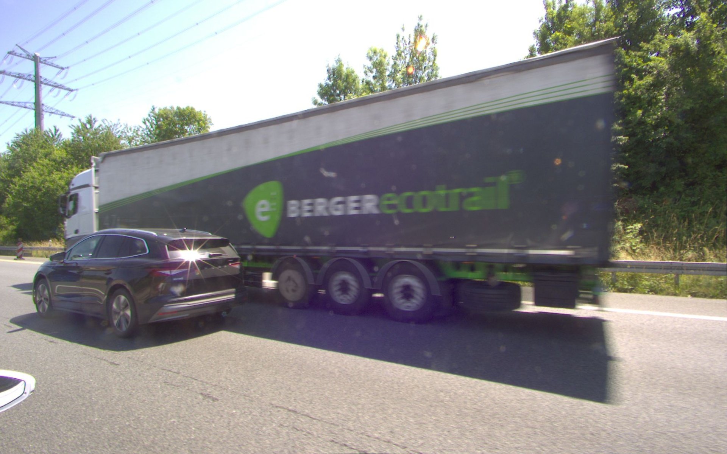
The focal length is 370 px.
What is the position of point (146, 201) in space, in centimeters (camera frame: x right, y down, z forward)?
(-610, -86, 1042)

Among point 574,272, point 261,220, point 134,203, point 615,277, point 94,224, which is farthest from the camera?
point 94,224

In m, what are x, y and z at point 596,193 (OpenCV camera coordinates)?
(3.05, -0.51, 4.87)

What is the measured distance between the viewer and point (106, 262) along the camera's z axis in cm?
585

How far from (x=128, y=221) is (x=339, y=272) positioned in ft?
24.3

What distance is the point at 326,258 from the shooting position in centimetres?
753

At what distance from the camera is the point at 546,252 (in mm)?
5164

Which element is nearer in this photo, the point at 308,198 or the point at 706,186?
the point at 308,198

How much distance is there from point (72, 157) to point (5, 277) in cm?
3659

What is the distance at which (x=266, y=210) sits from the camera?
8.00 metres

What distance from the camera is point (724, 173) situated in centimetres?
1349

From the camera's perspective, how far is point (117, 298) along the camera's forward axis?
5580 millimetres

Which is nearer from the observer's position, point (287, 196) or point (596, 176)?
point (596, 176)

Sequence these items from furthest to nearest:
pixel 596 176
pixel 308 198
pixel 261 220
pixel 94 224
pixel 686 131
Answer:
pixel 686 131 → pixel 94 224 → pixel 261 220 → pixel 308 198 → pixel 596 176

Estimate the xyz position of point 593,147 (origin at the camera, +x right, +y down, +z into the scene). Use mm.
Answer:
(3017, -1091, 4890)

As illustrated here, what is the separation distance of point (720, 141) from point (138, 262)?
18563mm

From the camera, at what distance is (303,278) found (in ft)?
25.0

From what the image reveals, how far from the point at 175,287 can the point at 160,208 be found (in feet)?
18.7

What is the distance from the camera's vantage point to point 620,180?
4.74m

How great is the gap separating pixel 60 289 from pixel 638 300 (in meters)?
11.7

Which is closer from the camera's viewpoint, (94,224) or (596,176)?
(596,176)

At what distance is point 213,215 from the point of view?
8.89 metres

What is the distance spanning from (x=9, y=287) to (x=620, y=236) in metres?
15.3
